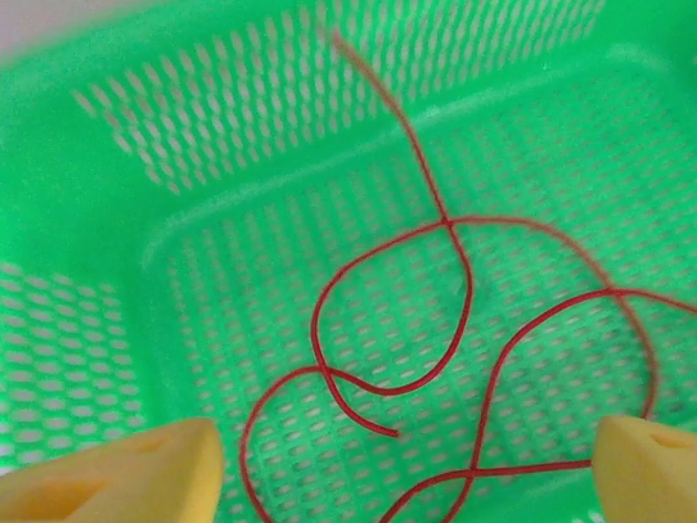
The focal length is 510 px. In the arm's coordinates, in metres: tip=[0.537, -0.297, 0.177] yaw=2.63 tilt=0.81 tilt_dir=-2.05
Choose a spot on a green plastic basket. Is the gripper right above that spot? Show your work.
Green plastic basket: pixel (193, 161)
Spot straight below the gripper: (419, 445)
Error right in the picture ≈ -0.104 m
Error up in the picture ≈ 0.128 m
Picture right, in the arm's axes = (cos(yaw), sin(yaw)) = (cos(2.63), sin(2.63)) = (-0.872, 0.490)
Picture up, in the arm's axes = (-sin(yaw), cos(yaw)) = (-0.490, -0.872)
Move = error right * picture right + error up * picture up = -0.104 * (-0.872, 0.490) + 0.128 * (-0.490, -0.872) = (0.028, -0.163) m
Goal = tip + move = (0.537, -0.297) + (0.028, -0.163) = (0.565, -0.460) m
Length of the move = sqrt(0.028^2 + (-0.163)^2) = 0.165 m
Lined up (within 0.02 m)? 0.165 >= 0.02, so no
